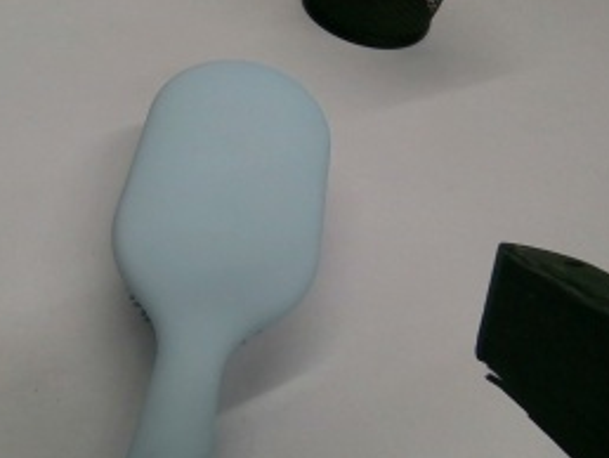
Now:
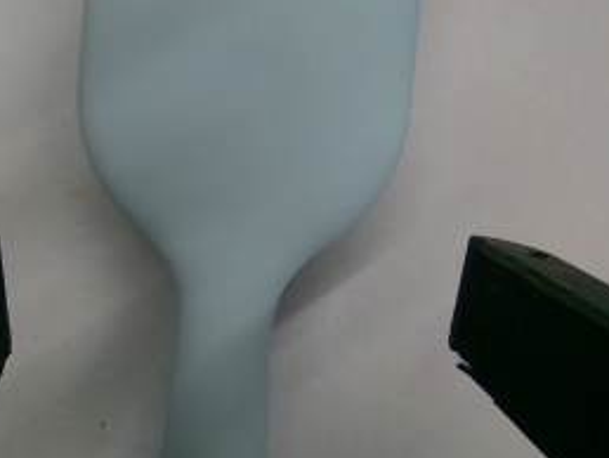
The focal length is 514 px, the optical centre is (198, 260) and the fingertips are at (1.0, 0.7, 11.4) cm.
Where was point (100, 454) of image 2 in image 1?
out of view
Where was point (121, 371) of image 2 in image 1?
[96, 426]
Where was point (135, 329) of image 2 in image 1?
[114, 395]
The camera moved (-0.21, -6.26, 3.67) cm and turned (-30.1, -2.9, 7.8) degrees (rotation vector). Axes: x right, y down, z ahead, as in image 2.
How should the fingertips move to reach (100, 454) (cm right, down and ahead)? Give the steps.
In image 1: out of view, so can't triangulate
Depth ≈ 13.4 cm
Right of the camera = (x - centre x) * depth / focal length = (100 - 198) * 13.4 / 514 = -2.6 cm
Down from the camera = (y - centre y) * depth / focal length = (454 - 260) * 13.4 / 514 = 5.1 cm
Offset = (right, down, depth) - fingertips = (-2.6, 5.1, 13.4) - (1.0, 0.7, 11.4) = (-3.6, 4.4, 2.0) cm
Would closing now pinch that exact spot? no
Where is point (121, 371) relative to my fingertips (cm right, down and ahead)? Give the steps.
In image 1: (96, 426)
Lens distortion: small
With the camera's turn undone = (96, 426) rotated by (30.1, 2.9, -7.8) degrees = (130, 160)
Disparity in y = 160 - 371 = -211 px
Pixels from centre = 160 - 260 = -100 px
Depth = (focal length * move down - pixels from centre * move ahead) / disparity = (514 * (-6.26) - (-100) * 3.67) / (-211) = (-3217.64 - (-367)) / (-211) = -2850.64 / (-211) = 13.5 cm
Right of the camera = (x - centre x) * depth / focal length = (121 - 198) * 13.5 / 514 = -2.0 cm
Down from the camera = (y - centre y) * depth / focal length = (371 - 260) * 13.5 / 514 = 2.9 cm
Offset = (right, down, depth) - fingertips = (-2.0, 2.9, 13.5) - (1.0, 0.7, 11.4) = (-3.0, 2.2, 2.1) cm
Would closing now pinch that exact spot? no
